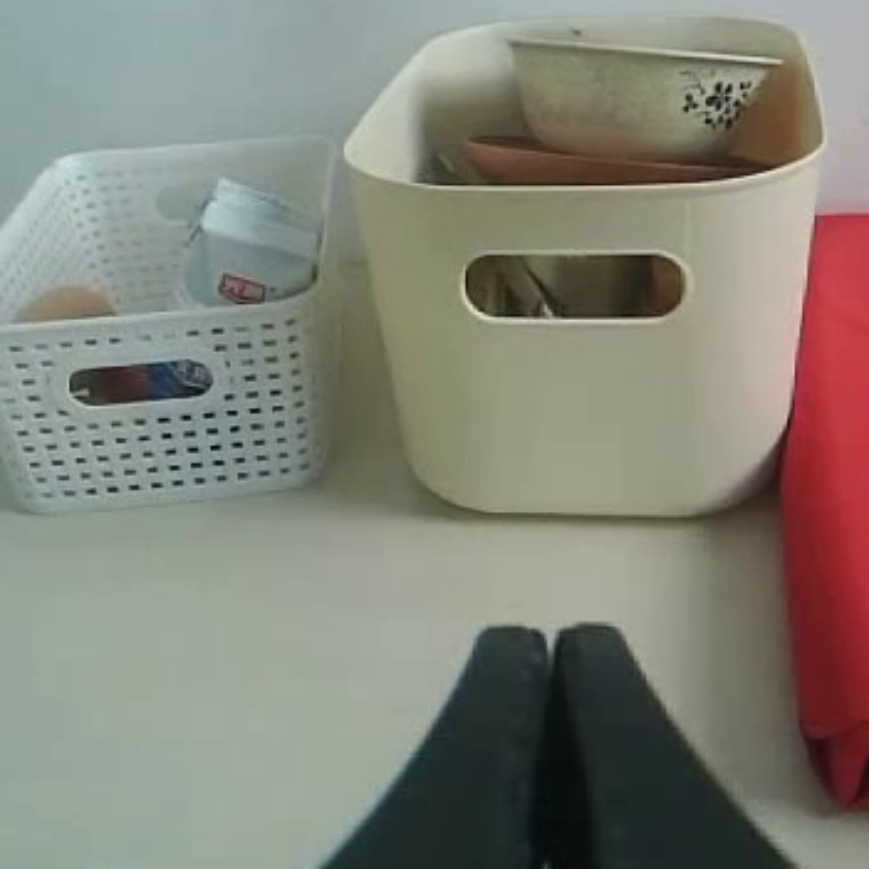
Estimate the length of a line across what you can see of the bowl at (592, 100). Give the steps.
True span ~ 9.9 cm
Edges: (521, 92), (743, 112)
Span in the image = sqrt((743 - 521)**2 + (112 - 92)**2) = 223 px
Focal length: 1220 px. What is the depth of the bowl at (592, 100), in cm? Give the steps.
Depth = focal length * true span / span in the image = 1220 * 9.9 / 223 = 54.2 cm
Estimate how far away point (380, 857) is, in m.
0.077
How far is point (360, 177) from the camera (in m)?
0.430
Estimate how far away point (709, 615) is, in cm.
43.2
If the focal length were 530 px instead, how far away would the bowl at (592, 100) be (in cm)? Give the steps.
Depth = focal length * true span / span in the image = 530 * 9.9 / 223 = 23.5 cm
